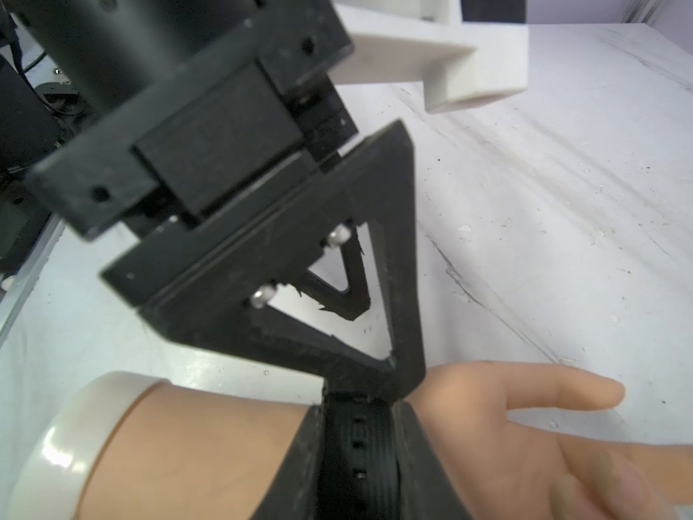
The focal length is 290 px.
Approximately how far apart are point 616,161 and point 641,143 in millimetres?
48

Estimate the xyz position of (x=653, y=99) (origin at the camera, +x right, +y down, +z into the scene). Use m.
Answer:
(0.357, -0.173, 0.320)

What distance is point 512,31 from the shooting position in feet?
0.31

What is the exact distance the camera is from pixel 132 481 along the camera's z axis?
0.09 meters

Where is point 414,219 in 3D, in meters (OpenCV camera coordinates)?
(0.017, -0.009, 0.070)

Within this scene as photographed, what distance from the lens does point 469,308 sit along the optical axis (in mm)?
185

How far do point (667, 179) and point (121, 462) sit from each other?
1.347 ft

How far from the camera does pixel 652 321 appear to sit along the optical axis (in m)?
0.18

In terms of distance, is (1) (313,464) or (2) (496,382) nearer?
(1) (313,464)

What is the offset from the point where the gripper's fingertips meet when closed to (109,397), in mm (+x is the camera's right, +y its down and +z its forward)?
(-80, -8, 1)

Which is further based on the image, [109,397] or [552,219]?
[552,219]

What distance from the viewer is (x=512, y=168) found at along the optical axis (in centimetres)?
25.4

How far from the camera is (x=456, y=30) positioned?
88 mm

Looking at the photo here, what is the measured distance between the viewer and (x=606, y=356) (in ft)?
0.56

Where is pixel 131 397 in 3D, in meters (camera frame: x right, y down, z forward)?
(-0.069, 0.041, 0.097)

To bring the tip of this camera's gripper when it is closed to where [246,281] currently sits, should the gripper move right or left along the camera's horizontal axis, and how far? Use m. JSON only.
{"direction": "left", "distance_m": 0.025}

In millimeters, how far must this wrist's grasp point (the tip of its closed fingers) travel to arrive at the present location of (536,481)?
65

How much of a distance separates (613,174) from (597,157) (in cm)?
2.3

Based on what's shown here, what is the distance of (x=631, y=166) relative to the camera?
259 mm

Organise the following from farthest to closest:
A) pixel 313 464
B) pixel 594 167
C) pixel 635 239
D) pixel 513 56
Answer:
pixel 594 167, pixel 635 239, pixel 513 56, pixel 313 464

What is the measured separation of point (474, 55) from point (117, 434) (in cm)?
15.7

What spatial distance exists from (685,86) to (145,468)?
594 mm

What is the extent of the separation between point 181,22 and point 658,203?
1.137ft

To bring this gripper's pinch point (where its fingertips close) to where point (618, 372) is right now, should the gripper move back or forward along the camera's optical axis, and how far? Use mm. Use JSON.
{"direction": "forward", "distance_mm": 69}

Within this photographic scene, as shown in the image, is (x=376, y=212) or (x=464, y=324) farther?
(x=464, y=324)

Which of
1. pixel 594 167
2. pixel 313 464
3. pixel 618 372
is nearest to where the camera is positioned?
pixel 313 464

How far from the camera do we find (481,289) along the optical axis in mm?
192
